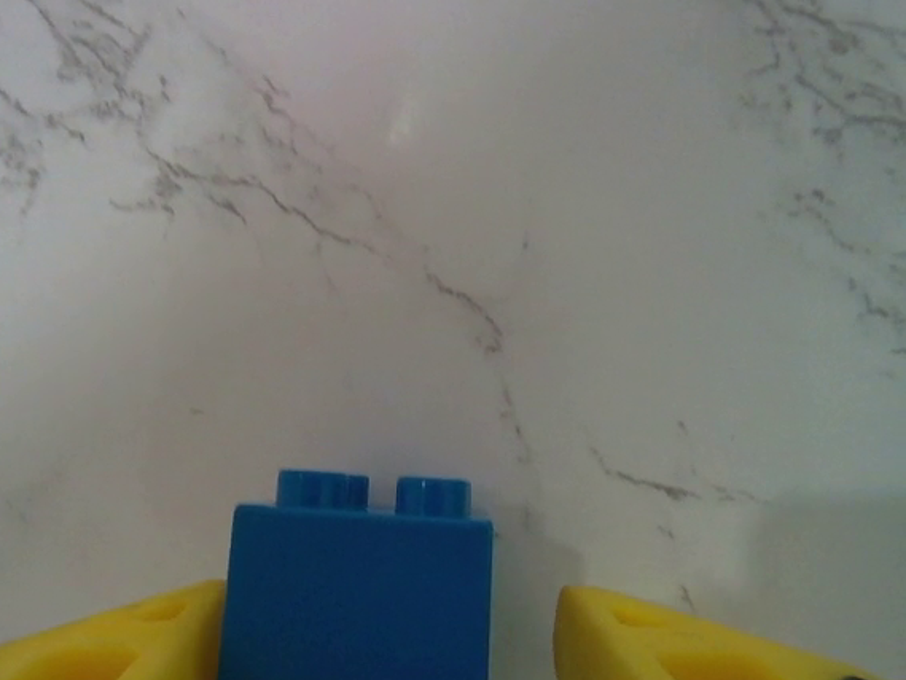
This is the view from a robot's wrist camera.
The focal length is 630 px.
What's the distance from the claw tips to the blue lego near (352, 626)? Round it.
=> About 2 centimetres.
